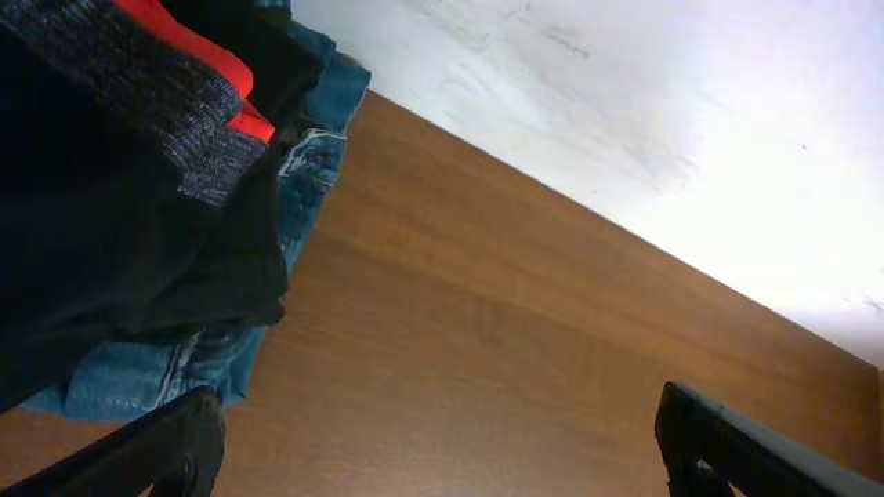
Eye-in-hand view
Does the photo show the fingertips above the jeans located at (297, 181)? nope
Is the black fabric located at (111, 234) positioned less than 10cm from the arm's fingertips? nope
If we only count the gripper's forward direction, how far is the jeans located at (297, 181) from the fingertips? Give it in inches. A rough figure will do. about 9in
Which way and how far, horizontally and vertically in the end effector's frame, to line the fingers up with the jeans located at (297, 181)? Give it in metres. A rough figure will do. left 0.10m, then down 0.02m
